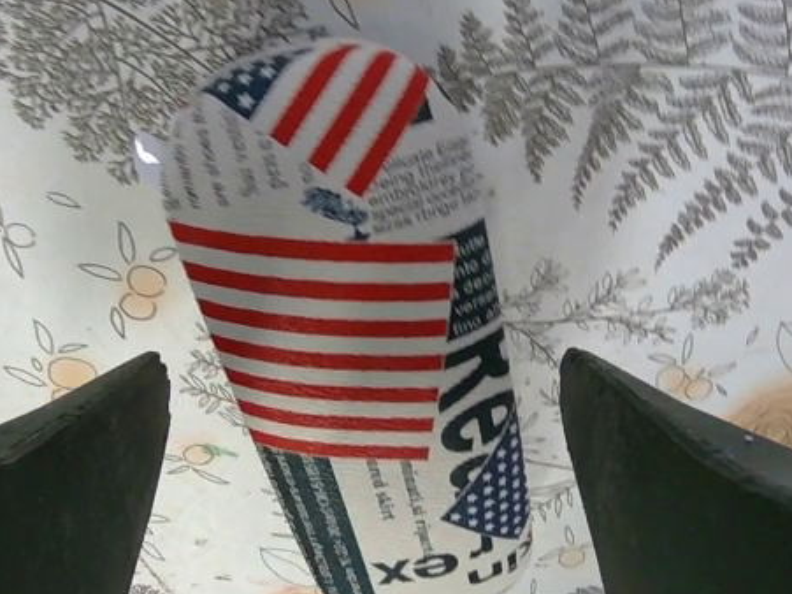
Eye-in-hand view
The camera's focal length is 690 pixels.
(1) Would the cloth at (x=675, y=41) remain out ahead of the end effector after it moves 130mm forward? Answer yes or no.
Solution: No.
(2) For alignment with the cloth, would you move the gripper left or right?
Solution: That's right.
